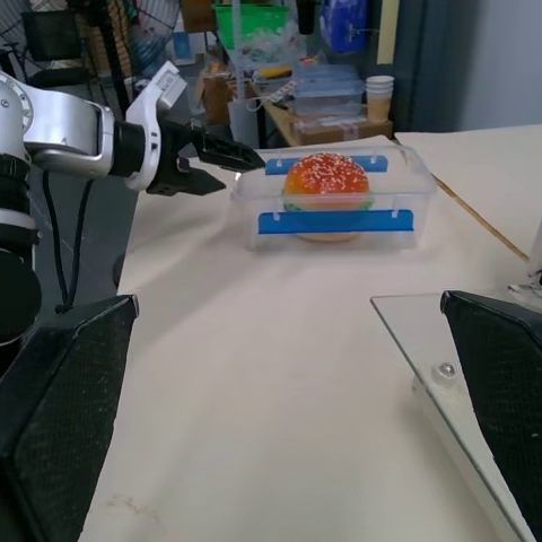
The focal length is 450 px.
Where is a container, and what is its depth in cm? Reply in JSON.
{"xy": [387, 220], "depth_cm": 41.5}
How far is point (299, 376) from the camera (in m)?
0.315
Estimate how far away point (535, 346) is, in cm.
7.1
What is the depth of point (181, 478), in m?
0.257
